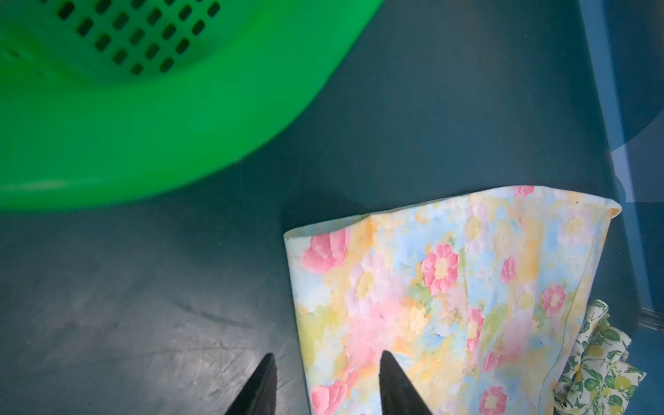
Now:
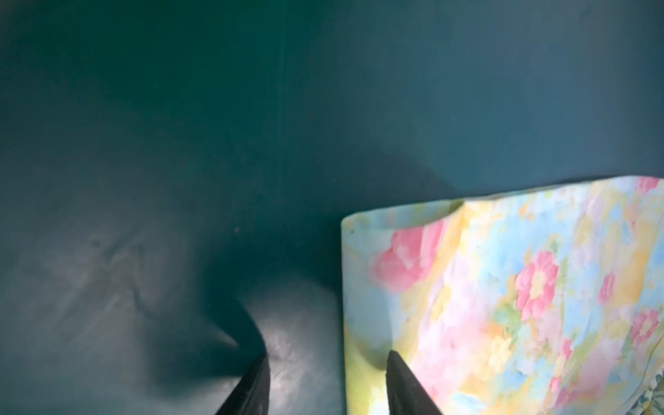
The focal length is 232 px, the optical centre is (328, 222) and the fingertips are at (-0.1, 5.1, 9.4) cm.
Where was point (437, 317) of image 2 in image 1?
[364, 294]
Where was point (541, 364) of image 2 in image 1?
[455, 328]
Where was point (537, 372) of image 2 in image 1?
[454, 334]
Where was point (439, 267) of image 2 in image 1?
[354, 258]
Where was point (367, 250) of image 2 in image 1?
[298, 249]
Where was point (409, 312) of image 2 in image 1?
[332, 287]
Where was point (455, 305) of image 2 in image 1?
[378, 286]
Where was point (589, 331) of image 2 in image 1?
[496, 302]
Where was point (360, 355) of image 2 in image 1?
[303, 317]
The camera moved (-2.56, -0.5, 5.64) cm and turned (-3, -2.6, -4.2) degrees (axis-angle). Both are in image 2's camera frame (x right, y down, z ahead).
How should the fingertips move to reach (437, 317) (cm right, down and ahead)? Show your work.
Same point in image 1: (364, 294)
Lens distortion: small
With the camera's turn undone = (364, 294) rotated by (3, 2.6, 4.2) degrees = (369, 284)
Shift in x = 369 − 437 = -68 px
Pixels from centre = 369 − 328 = 41 px
Depth = (focal length × move right − pixels from centre × move ahead) / shift = (232 × (-2.56) − 41 × 5.64) / (-68) = (-593.92 − 231.24) / (-68) = -825.16 / (-68) = 12.1 cm
Right of the camera ≈ 5.7 cm
Down from the camera ≈ 4.6 cm
From the fingertips = (right, down, depth) − fingertips = (5.7, 4.6, 12.1) − (-0.1, 5.1, 9.4) = (5.8, -0.5, 2.7) cm
Would the fingertips close on that exact spot? no
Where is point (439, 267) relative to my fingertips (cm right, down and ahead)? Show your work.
Same point in image 1: (354, 258)
Lens distortion: small
With the camera's turn undone = (354, 258) rotated by (3, 2.6, 4.2) degrees = (362, 248)
Shift in x = 362 − 439 = -77 px
Pixels from centre = 362 − 328 = 34 px
Depth = (focal length × move right − pixels from centre × move ahead) / shift = (232 × (-2.56) − 34 × 5.64) / (-77) = (-593.92 − 191.76) / (-77) = -785.68 / (-77) = 10.2 cm
Right of the camera ≈ 4.9 cm
Down from the camera ≈ 1.8 cm
From the fingertips = (right, down, depth) − fingertips = (4.9, 1.8, 10.2) − (-0.1, 5.1, 9.4) = (5.0, -3.3, 0.8) cm
Would the fingertips close on that exact spot? no
